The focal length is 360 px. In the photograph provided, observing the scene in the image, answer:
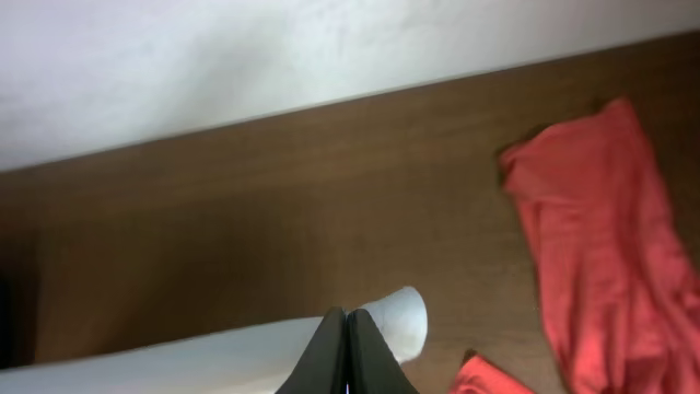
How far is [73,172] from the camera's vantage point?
0.715 m

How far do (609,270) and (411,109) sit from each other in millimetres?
359

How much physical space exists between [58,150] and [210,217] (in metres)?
0.392

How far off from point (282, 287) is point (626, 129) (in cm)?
53.8

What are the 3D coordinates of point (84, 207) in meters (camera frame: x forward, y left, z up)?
(0.674, 0.502, -0.022)

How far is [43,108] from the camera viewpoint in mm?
603

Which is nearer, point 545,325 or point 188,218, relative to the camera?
point 545,325

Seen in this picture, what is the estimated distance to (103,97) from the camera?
59.4 centimetres

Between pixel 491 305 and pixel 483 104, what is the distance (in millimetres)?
313

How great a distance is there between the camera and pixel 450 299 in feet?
1.553

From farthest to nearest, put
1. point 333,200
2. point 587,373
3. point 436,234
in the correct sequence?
1. point 333,200
2. point 436,234
3. point 587,373

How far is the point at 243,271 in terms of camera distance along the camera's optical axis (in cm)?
55.3

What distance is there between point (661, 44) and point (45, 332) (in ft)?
3.596

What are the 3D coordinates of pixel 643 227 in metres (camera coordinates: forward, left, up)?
(0.443, -0.375, -0.040)

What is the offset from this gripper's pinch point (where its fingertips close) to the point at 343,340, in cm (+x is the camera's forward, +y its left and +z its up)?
(-1.7, 0.0, 0.3)

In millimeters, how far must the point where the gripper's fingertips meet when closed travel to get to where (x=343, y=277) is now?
429

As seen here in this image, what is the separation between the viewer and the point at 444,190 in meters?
0.531

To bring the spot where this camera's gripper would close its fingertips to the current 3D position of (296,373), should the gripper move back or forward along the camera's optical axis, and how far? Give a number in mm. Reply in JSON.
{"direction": "back", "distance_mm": 34}

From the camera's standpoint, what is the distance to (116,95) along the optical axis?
0.591 m

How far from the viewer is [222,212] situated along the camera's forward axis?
1.975 ft

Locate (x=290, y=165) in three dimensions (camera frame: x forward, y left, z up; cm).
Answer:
(60.7, 9.6, 5.1)

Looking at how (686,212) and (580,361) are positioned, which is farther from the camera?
(686,212)

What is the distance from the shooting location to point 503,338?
0.442 meters

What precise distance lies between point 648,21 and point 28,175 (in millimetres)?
1160

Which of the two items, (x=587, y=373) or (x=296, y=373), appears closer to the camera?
(x=296, y=373)

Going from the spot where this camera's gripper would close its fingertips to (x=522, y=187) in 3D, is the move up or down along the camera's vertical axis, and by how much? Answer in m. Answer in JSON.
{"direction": "up", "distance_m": 0.046}

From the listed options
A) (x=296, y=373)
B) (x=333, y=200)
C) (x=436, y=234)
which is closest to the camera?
(x=296, y=373)
